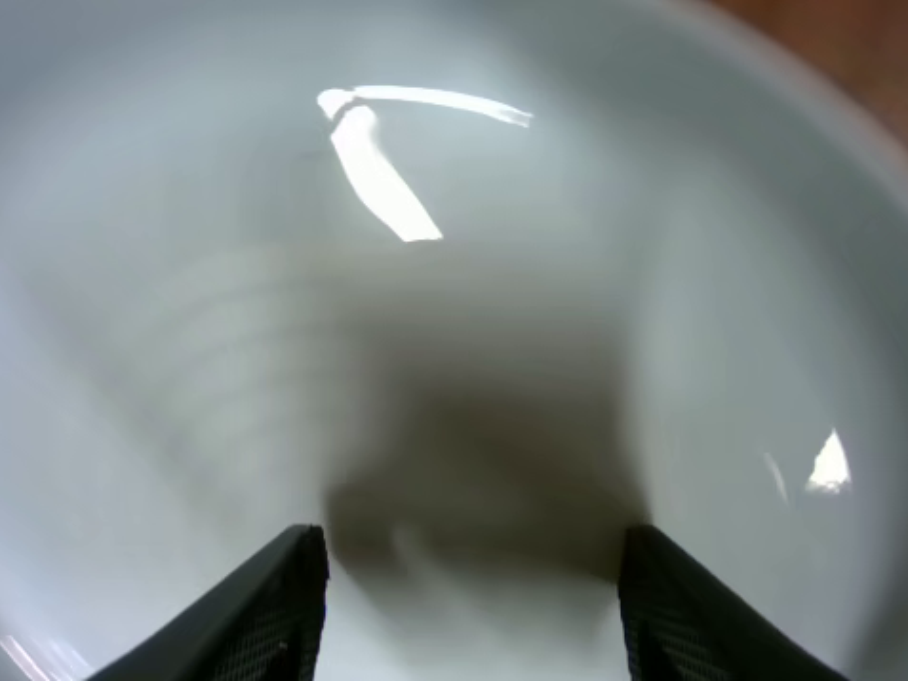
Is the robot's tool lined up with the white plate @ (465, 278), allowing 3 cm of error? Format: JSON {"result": false}
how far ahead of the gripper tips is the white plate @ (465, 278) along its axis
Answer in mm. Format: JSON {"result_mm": 8}
